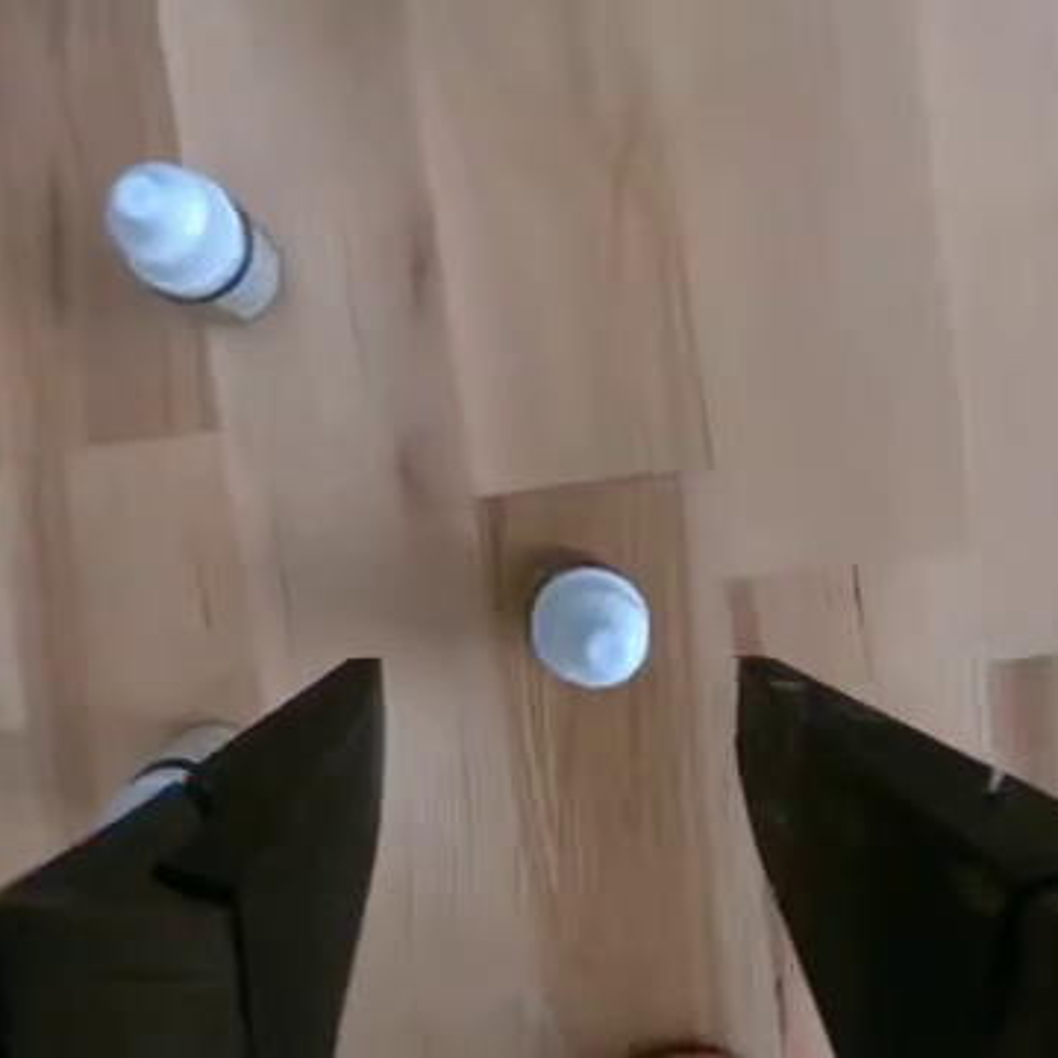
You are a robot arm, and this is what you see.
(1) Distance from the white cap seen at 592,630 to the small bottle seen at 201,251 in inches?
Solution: 3.1 inches
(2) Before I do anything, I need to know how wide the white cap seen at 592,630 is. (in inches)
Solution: 0.7 inches
